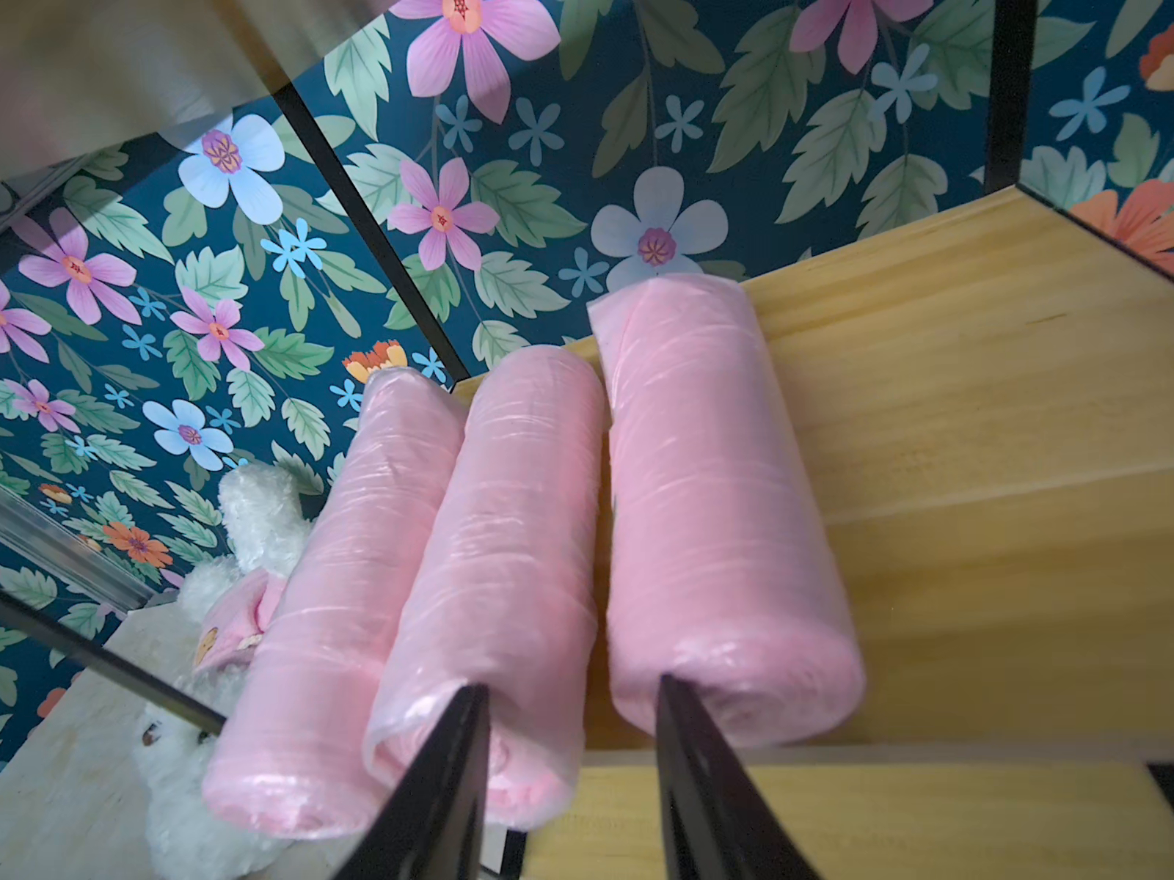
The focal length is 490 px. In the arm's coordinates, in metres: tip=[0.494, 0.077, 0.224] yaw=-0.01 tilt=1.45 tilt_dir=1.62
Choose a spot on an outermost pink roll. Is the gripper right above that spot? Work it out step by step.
Outermost pink roll: pixel (728, 609)
Going straight down, the gripper lands at: (647, 794)
Error right in the image ≈ 0.032 m
Error up in the image ≈ 0.004 m
Image right, in the arm's axes = (cos(yaw), sin(yaw)) = (cos(-0.01), sin(-0.01)) = (1.000, -0.010)
Image up, in the arm's axes = (-sin(yaw), cos(yaw)) = (0.010, 1.000)
Move = error right × image right + error up × image up = 0.032 × (1.000, -0.010) + 0.004 × (0.010, 1.000) = (0.032, 0.004) m
Target = tip + move = (0.494, 0.077) + (0.032, 0.004) = (0.526, 0.081) m
Distance to move = √(0.032² + 0.004²) = 0.032 m
Lined up (within 0.02 m)? 0.032 ≥ 0.02, so no
